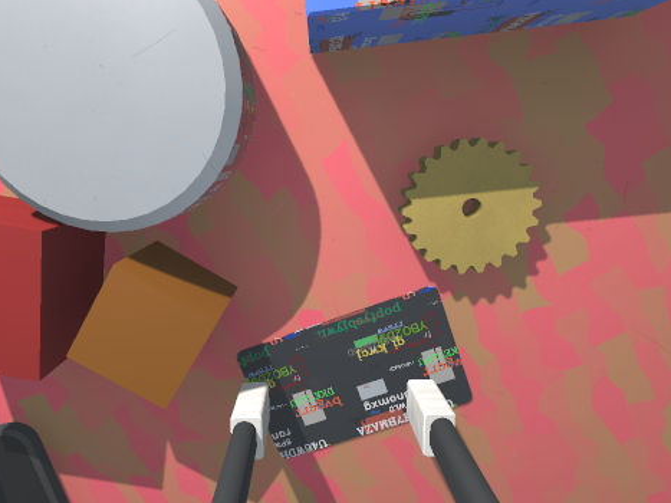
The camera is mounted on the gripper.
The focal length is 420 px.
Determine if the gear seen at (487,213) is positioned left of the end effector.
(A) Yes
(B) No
B

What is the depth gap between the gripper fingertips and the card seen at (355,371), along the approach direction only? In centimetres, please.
1.4 cm.

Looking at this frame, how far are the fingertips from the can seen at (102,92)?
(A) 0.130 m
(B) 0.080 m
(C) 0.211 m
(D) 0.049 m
A

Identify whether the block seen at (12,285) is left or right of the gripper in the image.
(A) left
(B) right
A

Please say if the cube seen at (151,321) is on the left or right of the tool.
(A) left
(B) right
A

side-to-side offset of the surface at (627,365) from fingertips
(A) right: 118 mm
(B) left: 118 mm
A

